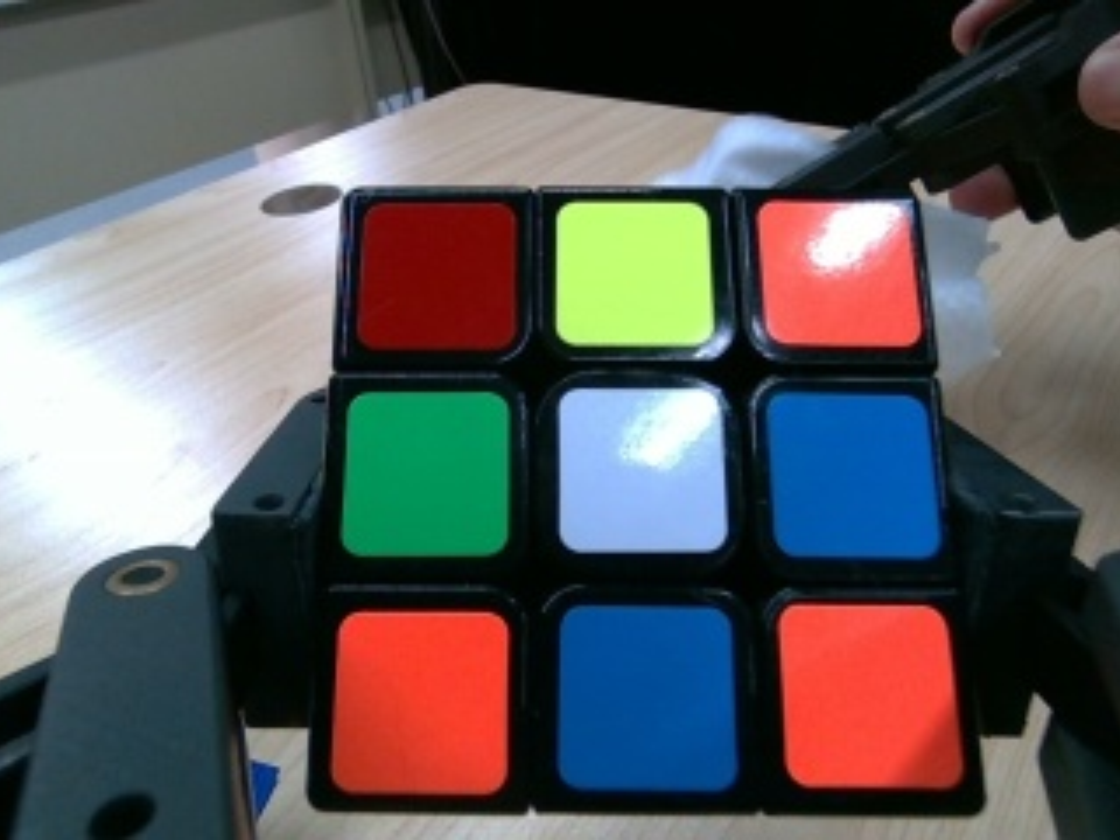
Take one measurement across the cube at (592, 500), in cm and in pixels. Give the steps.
Actual size ~ 6.3 cm
Opposite edges: (316, 500), (946, 500)
Size in pixels = 946 - 316 = 630 px
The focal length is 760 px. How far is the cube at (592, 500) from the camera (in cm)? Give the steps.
Depth = focal length * actual size / size in pixels = 760 * 6.3 / 630 = 7.6 cm
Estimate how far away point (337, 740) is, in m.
0.07
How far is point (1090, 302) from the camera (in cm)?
29.6
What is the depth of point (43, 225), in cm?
144.1
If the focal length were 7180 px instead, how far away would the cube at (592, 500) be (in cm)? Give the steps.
Depth = focal length * actual size / size in pixels = 7180 * 6.3 / 630 = 71.8 cm
